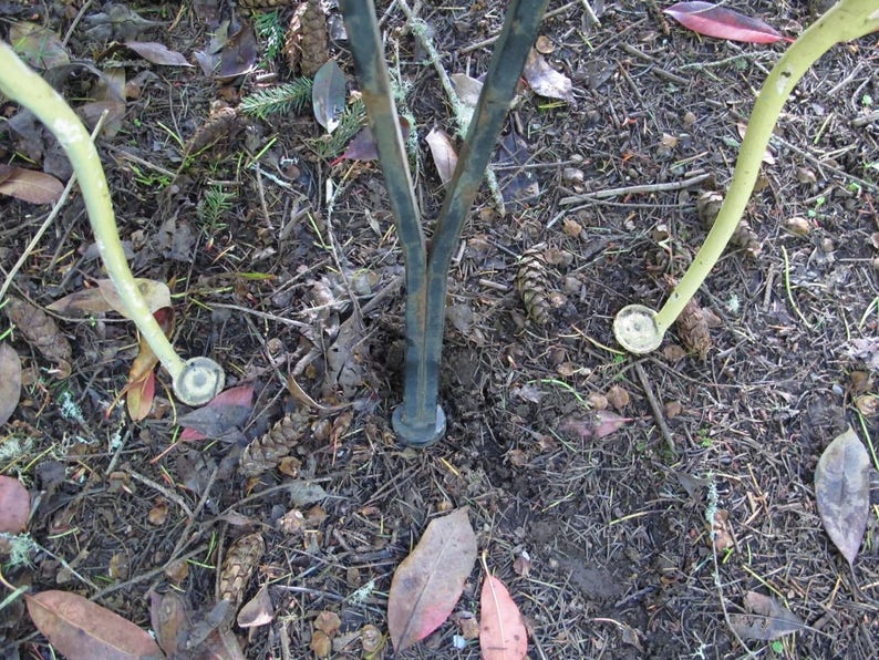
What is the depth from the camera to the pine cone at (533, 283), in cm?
56.1
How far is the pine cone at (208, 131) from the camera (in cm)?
56.8
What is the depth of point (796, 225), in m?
0.62
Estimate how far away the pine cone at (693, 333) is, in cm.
56.5
